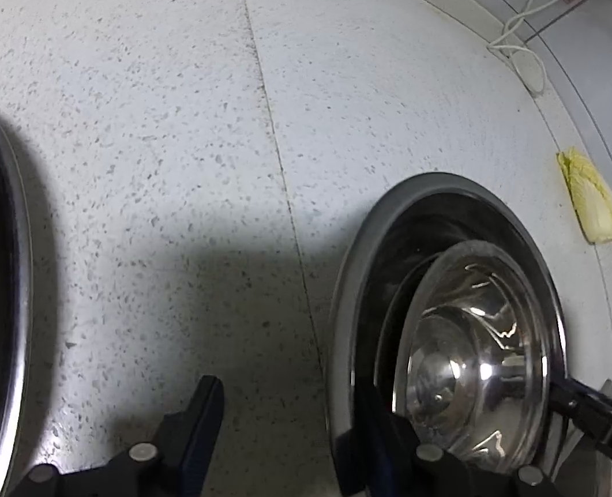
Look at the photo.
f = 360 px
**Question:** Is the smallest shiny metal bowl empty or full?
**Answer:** It looks empty.

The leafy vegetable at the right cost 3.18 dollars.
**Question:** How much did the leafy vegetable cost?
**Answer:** It cost 3.18 dollars.

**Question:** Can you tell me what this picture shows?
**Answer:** Seen from above, shiny metal bowls are nested together on a pale speckled surface, with dark gripper parts along the bottom, a curved metal rim at the left edge, and a pale yellow-green leafy vegetable and a white cord off to the right.

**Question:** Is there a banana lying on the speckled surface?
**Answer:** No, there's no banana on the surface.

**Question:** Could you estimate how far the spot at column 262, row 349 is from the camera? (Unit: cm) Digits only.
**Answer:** 13.2

